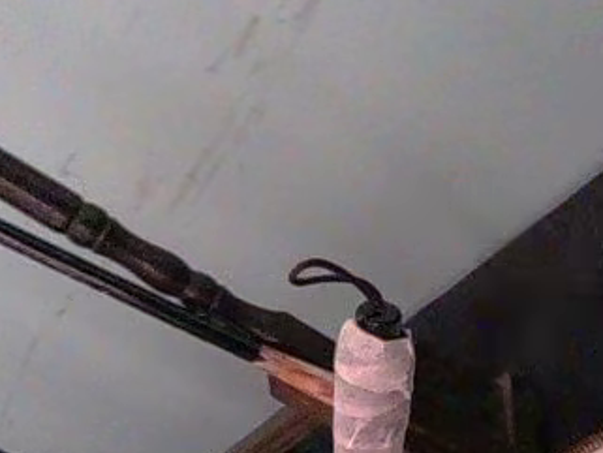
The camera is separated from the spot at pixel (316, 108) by thirty-eight centimetres.
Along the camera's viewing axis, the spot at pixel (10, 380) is fifty-seven centimetres out.
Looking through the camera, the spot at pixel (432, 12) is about thirty-four centimetres away.
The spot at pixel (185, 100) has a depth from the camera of thirty-eight centimetres.
